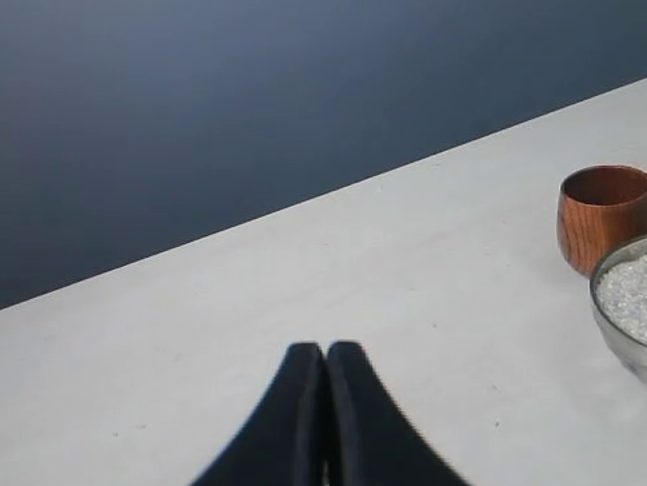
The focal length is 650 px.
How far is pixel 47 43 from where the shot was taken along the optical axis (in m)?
0.893

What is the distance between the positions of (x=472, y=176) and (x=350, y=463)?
0.711 m

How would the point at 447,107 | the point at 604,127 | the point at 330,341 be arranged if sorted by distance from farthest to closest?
the point at 447,107
the point at 604,127
the point at 330,341

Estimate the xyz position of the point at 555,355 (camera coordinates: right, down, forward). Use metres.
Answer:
(0.173, 0.084, 0.497)

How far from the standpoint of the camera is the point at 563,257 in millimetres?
571

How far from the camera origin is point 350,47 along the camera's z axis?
3.278ft

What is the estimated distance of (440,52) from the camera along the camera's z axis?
1043 mm

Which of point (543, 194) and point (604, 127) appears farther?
point (604, 127)

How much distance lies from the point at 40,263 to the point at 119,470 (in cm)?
64.8

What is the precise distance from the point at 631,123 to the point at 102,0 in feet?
2.292

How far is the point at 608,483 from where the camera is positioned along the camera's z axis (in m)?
0.401

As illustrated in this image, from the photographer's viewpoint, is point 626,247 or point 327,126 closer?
point 626,247

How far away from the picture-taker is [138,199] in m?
1.037

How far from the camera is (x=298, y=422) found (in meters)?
0.088

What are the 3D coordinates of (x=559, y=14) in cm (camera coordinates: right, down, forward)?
(38.4, -37.2, 106.7)

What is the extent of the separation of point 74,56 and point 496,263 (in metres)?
0.652

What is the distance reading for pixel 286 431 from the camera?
8.6cm

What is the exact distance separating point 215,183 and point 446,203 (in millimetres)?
454

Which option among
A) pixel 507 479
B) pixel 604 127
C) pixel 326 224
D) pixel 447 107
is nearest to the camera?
pixel 507 479

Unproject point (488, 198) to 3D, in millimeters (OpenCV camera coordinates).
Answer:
(179, -49, 713)

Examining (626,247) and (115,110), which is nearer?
(626,247)

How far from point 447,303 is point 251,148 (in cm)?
55.2

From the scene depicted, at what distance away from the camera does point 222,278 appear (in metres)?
0.694
